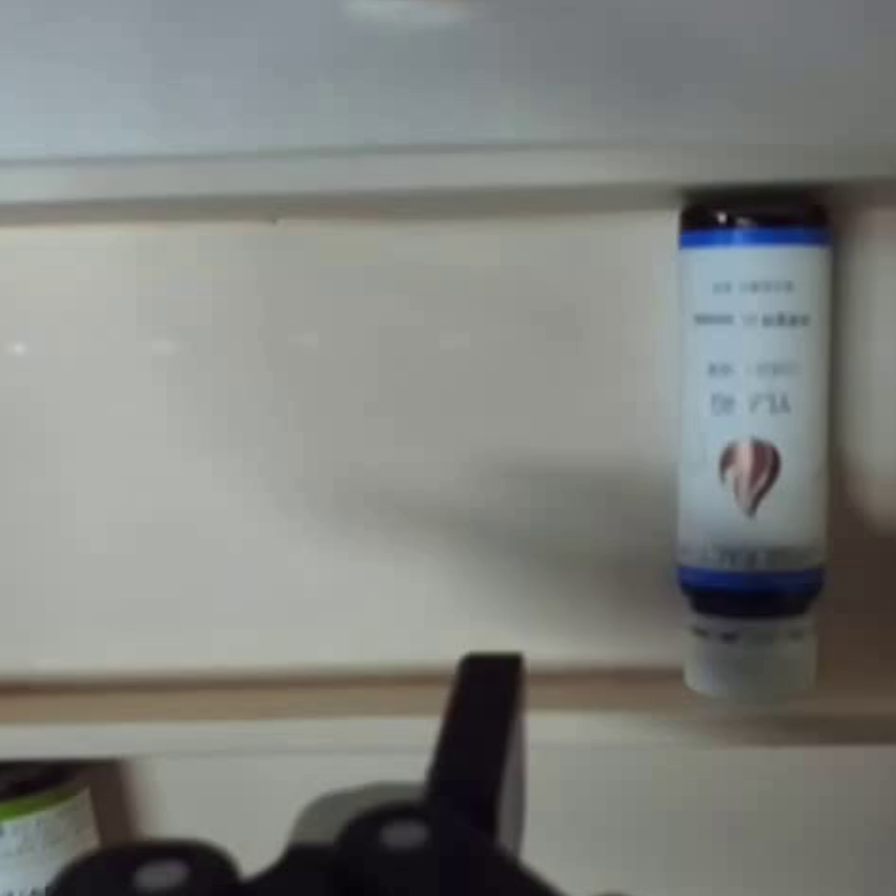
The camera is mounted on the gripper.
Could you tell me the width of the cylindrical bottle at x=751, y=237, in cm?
roughly 2.2 centimeters
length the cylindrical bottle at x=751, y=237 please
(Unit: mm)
roughly 78 millimeters
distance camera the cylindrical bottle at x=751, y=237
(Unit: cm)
roughly 20.9 centimeters
